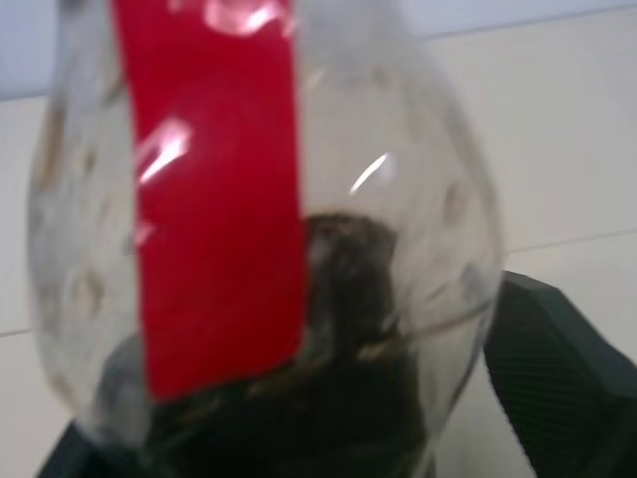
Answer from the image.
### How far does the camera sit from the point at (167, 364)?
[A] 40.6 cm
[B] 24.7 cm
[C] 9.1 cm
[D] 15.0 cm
[C]

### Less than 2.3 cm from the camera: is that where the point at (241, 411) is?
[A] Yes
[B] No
[B]

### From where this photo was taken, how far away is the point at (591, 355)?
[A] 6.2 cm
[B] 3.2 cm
[A]

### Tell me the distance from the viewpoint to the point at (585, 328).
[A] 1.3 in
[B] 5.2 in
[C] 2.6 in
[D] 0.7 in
[C]

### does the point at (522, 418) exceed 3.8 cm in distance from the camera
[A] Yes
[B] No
[A]

